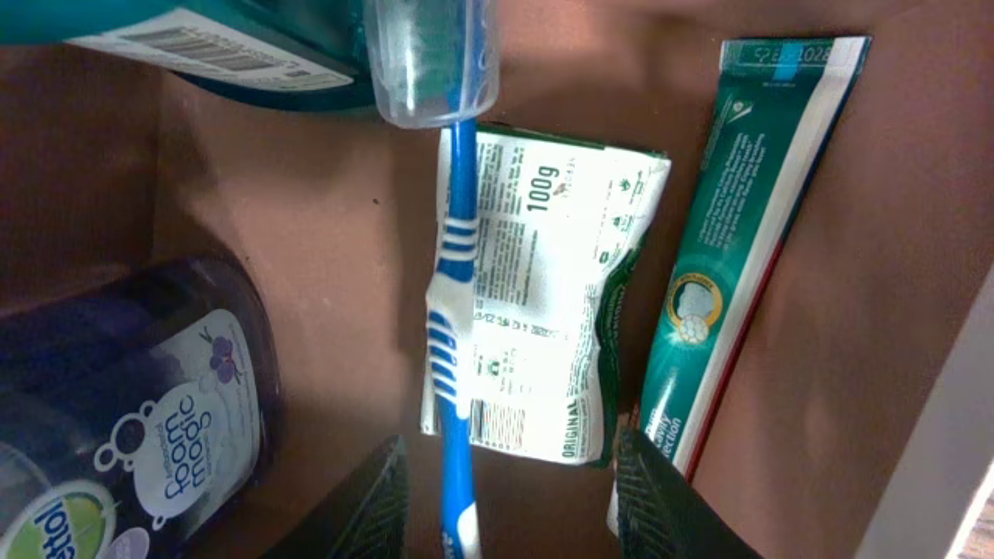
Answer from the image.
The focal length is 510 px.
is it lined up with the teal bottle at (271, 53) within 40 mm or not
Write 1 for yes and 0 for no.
0
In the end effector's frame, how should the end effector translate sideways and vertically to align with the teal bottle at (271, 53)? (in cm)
left: 3.7 cm, up: 7.0 cm
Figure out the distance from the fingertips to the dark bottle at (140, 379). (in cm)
8.7 cm
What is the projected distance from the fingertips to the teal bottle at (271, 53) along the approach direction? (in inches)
0.7 in
